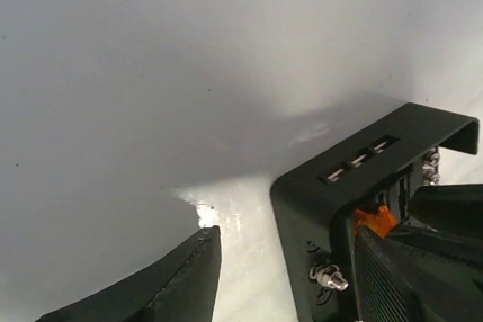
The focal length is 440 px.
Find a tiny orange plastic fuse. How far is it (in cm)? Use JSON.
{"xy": [381, 222], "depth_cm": 16.1}
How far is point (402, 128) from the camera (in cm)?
17.9
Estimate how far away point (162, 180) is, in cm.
13.6
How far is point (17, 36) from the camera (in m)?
0.100
